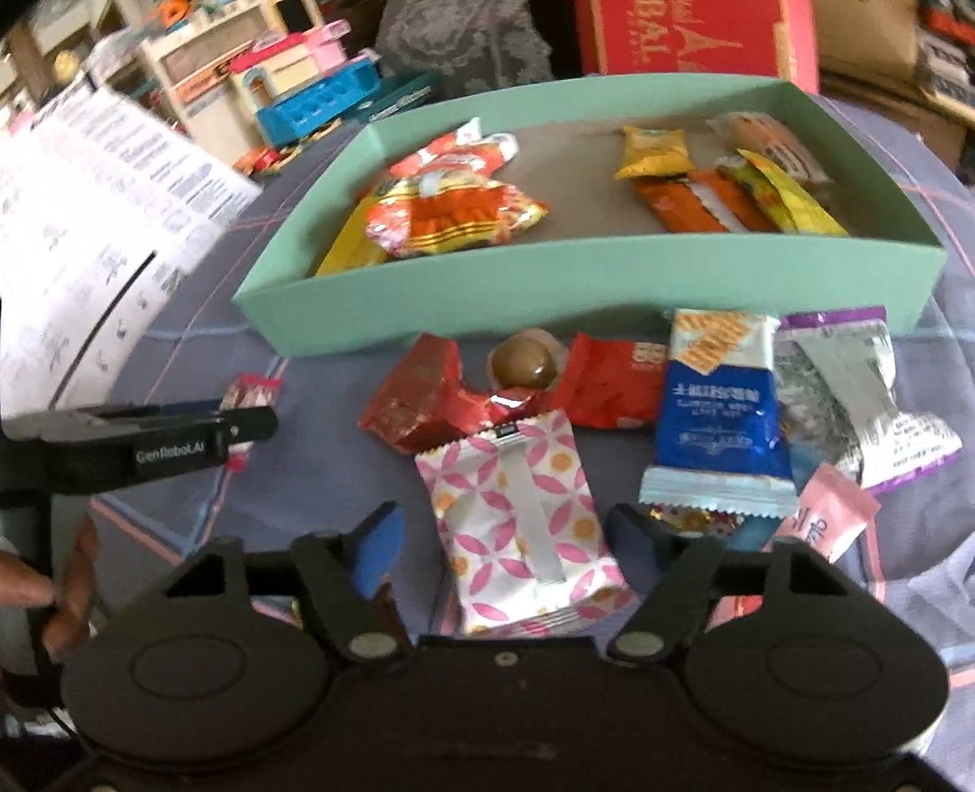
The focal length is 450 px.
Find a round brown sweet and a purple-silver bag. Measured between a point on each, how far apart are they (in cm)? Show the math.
Round brown sweet: pixel (523, 365), depth ≈ 20.5 cm
Purple-silver bag: pixel (854, 378), depth ≈ 13.8 cm
Gap across the image ≈ 12.8 cm
Depth gap = 20.5 - 13.8 = 6.7 cm
Distance = √(gap across the image² + depth gap²) = √(12.8² + 6.7²) = 14.4 cm
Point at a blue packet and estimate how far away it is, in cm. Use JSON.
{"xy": [719, 415], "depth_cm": 14.5}
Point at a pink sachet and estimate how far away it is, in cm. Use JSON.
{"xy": [829, 518], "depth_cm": 11.7}
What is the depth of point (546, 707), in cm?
4.5
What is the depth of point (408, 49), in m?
0.87
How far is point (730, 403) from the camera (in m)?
0.15
